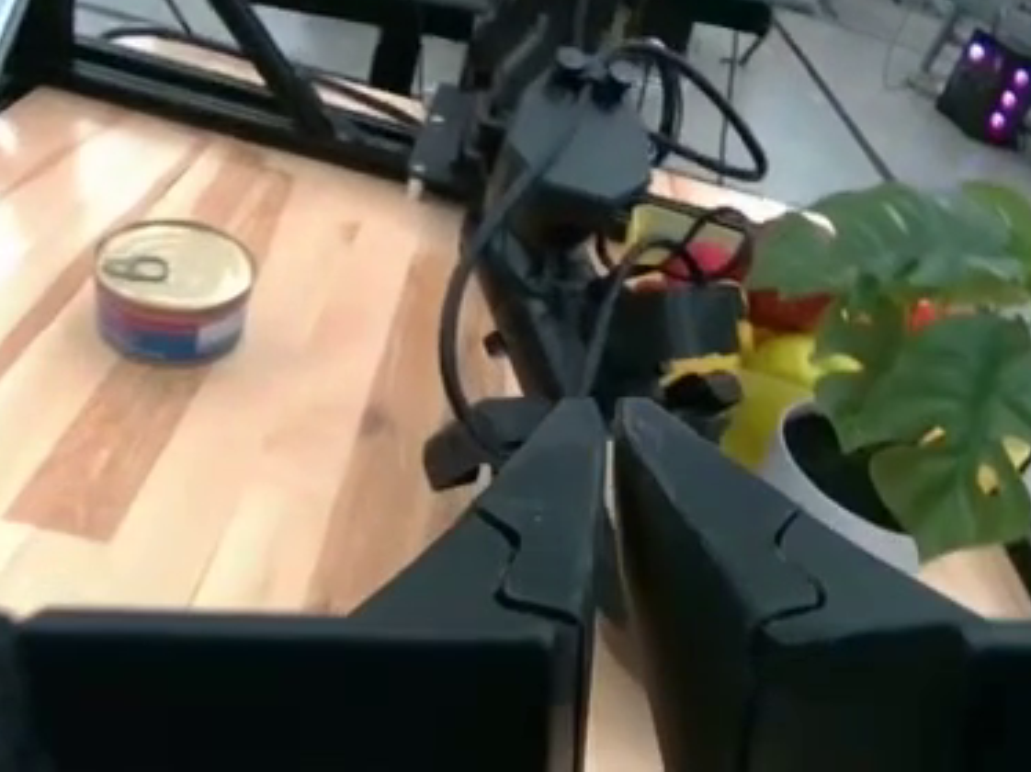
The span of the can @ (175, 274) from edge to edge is 7.7 cm.
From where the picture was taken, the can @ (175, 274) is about 48.7 cm away.
